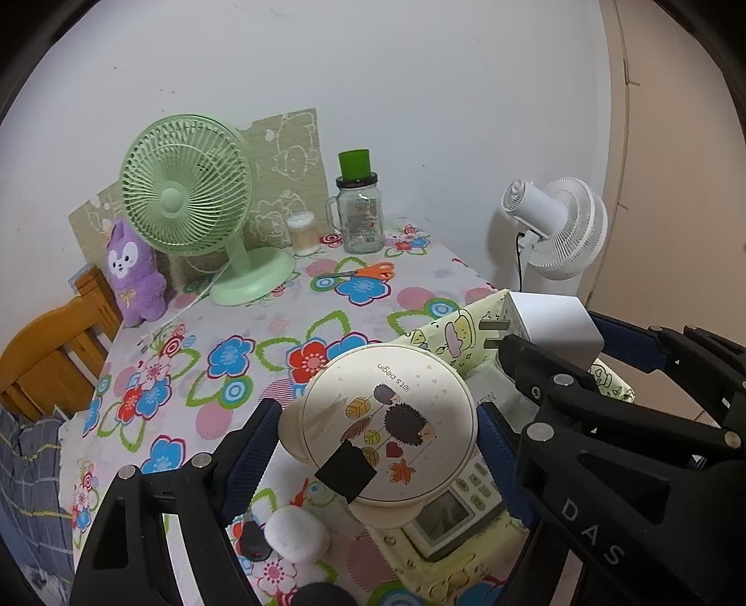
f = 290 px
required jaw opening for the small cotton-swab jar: 5.5 cm
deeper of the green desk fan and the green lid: the green lid
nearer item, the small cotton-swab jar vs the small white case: the small white case
